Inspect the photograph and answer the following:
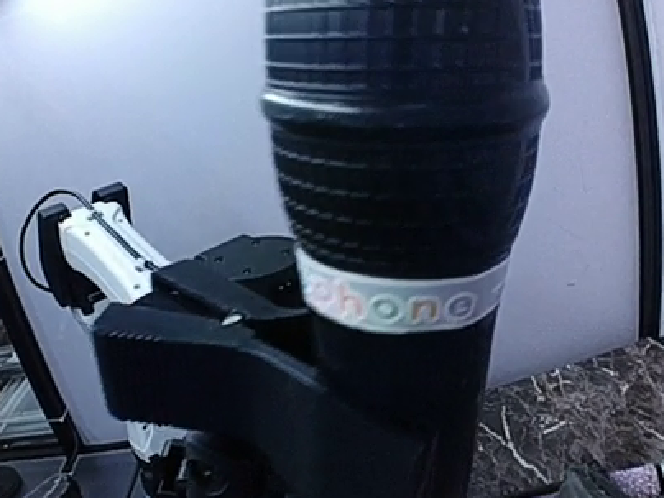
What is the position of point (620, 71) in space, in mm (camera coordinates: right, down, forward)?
(440, -266, 751)

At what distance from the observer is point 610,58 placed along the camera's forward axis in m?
0.744

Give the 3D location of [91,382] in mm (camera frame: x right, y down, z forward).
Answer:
(-387, 217, 837)

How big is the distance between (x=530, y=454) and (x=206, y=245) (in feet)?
1.723

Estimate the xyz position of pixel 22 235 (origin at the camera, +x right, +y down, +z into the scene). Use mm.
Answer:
(-458, -16, 748)

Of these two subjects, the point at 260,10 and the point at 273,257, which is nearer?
the point at 273,257

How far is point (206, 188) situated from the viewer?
753mm

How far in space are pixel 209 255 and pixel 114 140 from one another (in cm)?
48.2

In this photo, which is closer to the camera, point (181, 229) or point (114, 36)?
point (114, 36)

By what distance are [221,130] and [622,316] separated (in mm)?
722

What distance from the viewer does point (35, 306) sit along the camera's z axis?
2.589 feet

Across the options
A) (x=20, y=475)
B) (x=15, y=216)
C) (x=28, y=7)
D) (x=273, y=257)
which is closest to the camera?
(x=273, y=257)

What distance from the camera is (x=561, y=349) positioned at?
0.887m

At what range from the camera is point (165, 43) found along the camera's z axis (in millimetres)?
687

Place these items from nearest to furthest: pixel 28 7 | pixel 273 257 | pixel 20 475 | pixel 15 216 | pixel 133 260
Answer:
pixel 273 257, pixel 133 260, pixel 28 7, pixel 15 216, pixel 20 475

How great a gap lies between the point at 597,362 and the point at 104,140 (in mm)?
811

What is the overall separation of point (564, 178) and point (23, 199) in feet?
2.628

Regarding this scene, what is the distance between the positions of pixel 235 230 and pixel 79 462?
48.1 cm

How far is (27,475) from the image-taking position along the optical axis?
0.807 metres

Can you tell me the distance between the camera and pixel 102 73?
69.0cm

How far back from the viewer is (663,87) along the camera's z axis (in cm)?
71.5

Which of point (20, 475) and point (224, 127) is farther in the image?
point (20, 475)

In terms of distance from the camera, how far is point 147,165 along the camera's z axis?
28.93 inches
